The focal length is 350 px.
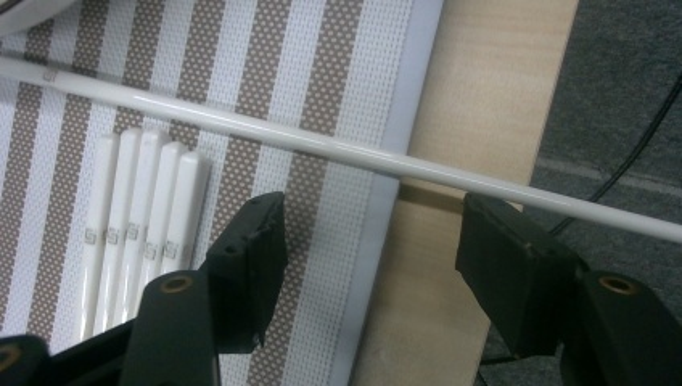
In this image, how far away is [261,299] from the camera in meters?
0.073

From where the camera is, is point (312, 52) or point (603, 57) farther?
point (603, 57)

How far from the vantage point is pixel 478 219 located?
0.084 metres

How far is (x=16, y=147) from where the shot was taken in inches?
5.23

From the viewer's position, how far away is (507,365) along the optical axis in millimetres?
708

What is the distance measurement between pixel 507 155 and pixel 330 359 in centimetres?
8.7

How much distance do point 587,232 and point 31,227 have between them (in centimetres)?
80.0

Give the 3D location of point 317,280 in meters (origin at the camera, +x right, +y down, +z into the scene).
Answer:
(-0.007, 0.027, 0.109)

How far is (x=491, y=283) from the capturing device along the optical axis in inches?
3.13

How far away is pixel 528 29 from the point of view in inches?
4.46

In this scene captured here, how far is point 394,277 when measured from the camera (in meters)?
0.123

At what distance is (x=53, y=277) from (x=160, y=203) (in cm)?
6.0

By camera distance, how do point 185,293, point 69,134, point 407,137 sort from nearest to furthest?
point 185,293, point 407,137, point 69,134

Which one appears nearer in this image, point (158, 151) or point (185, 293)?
point (185, 293)

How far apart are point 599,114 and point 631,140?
74 mm

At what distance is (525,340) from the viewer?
2.74 inches

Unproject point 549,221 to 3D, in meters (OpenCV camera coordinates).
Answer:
(0.407, 0.054, 0.678)

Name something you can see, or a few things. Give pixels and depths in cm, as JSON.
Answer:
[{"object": "chopstick", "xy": [266, 132], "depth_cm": 10.9}]
